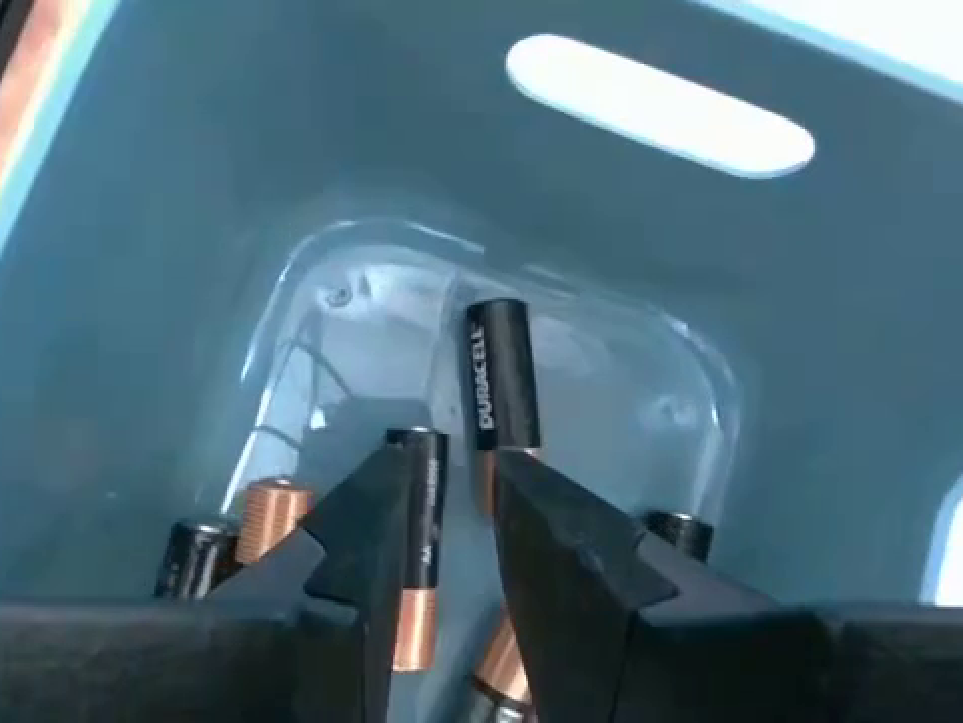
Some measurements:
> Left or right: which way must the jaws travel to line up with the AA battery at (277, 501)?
Left
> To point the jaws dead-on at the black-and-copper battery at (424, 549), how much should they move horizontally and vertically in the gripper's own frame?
0.2 inches to the left and 0.6 inches down
